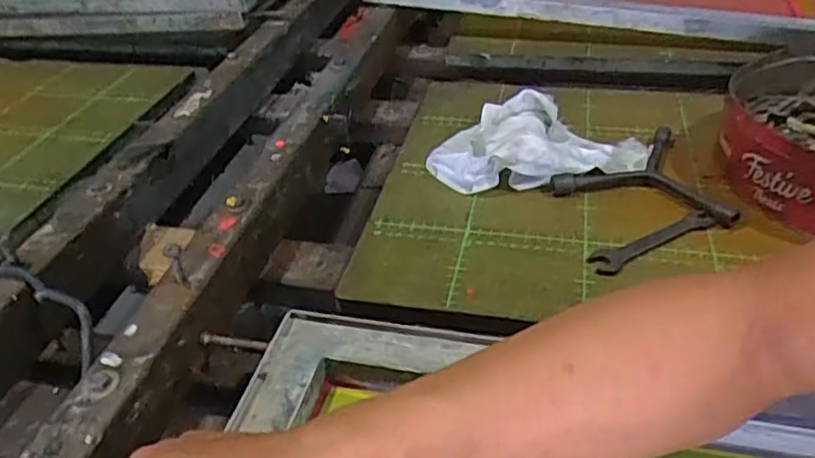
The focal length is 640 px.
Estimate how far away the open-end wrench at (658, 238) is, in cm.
53.1
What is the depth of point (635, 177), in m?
0.599
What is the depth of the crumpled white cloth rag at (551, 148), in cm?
62.0
